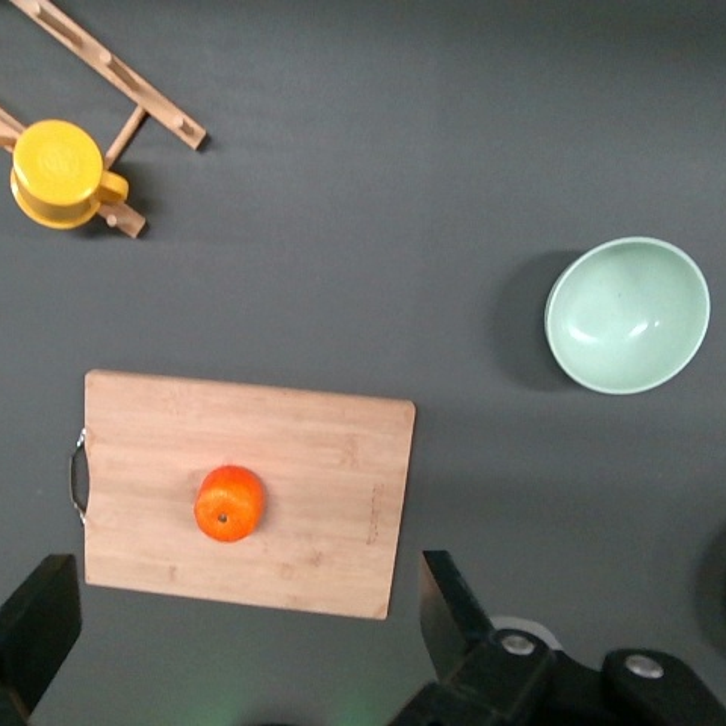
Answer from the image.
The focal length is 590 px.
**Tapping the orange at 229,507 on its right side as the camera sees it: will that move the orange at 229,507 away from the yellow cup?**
no

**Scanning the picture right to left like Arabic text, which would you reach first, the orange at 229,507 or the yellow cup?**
the orange

